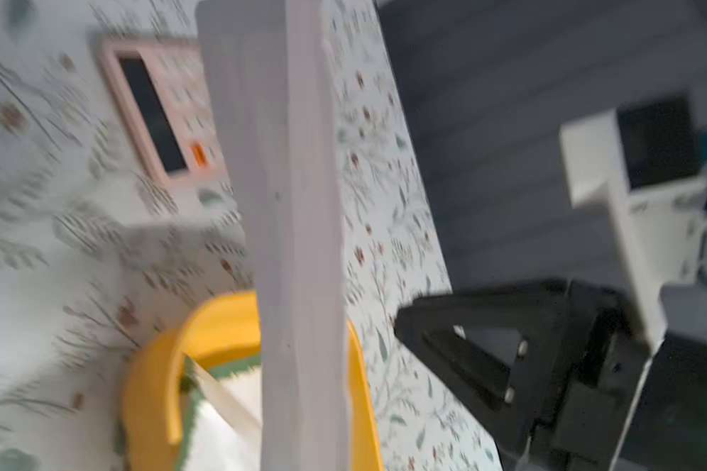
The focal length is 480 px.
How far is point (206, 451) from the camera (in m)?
0.238
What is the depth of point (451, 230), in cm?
73.7
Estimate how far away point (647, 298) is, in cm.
18.2
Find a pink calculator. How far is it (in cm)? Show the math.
Pixel: (152, 71)
Endpoints: (146, 39), (177, 185)
Span in the image = √((177 - 146)² + (185 - 39)²) = 149 px
Real span ≈ 9.1 cm
Distance from the camera = focal length × real span / span in the image = 480 × 9.1 / 149 = 29.3 cm
